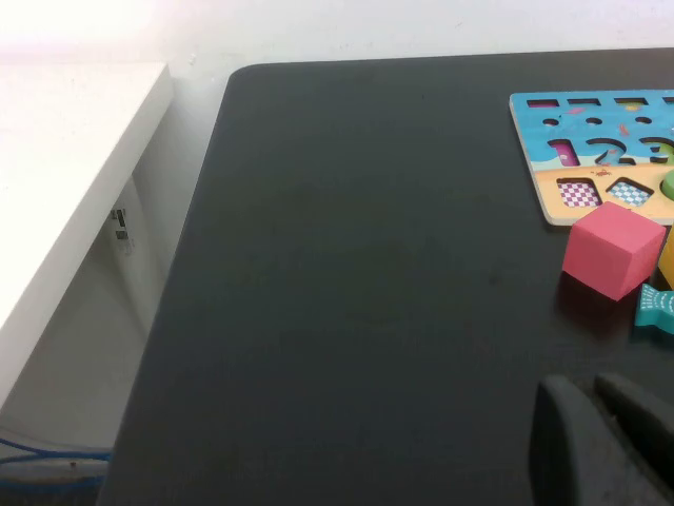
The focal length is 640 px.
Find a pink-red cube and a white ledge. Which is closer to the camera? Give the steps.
Pink-red cube: at (611, 250), depth ≈ 36.5 cm
White ledge: at (64, 199), depth ≈ 46.4 cm
Depths: 36.5 < 46.4
Closer to the camera: pink-red cube
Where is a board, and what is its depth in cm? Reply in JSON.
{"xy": [590, 157], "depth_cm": 48.8}
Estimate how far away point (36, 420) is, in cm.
95.8
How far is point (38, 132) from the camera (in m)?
0.55
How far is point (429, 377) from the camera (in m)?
0.33
